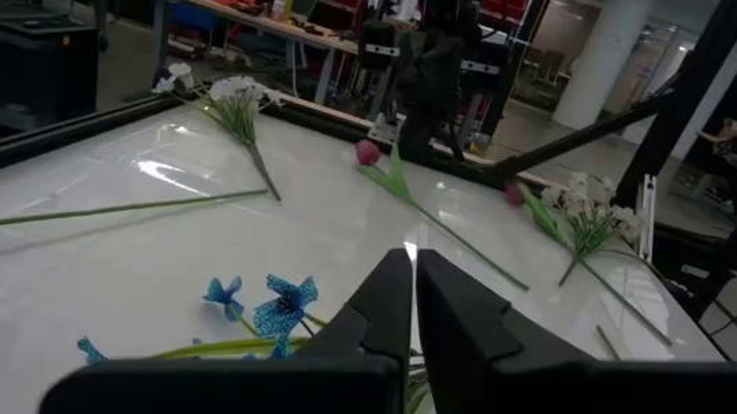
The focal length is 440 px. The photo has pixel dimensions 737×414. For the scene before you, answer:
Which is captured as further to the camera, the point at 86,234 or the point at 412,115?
the point at 412,115

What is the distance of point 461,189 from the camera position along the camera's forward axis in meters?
0.69

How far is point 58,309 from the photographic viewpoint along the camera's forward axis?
284 millimetres

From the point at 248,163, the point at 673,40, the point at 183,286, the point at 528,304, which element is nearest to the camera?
the point at 183,286

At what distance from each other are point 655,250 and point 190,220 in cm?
74.1

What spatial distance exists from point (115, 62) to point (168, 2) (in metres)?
0.81

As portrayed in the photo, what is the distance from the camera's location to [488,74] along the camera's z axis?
0.56 meters

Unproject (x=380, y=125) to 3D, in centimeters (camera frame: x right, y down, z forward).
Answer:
(2.2, -14.7, 78.7)

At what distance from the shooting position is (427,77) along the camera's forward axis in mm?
530

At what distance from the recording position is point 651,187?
69.6cm

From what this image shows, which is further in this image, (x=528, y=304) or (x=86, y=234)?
(x=528, y=304)

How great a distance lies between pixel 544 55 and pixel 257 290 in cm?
483.5

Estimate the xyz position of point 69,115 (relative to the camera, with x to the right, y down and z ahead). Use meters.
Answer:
(-1.514, -0.464, 2.231)

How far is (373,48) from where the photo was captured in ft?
1.88

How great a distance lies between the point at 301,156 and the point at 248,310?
13.02 inches

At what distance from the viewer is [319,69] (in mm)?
3251

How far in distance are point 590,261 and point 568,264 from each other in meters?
0.05

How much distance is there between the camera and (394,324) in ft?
0.22

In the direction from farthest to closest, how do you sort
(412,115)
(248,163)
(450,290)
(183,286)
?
(412,115)
(248,163)
(183,286)
(450,290)

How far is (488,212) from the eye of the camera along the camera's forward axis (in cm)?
63.8

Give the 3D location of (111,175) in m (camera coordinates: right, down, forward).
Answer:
(-0.256, -0.031, 0.441)

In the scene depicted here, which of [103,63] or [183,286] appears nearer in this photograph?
[183,286]

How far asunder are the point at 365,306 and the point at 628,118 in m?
0.74
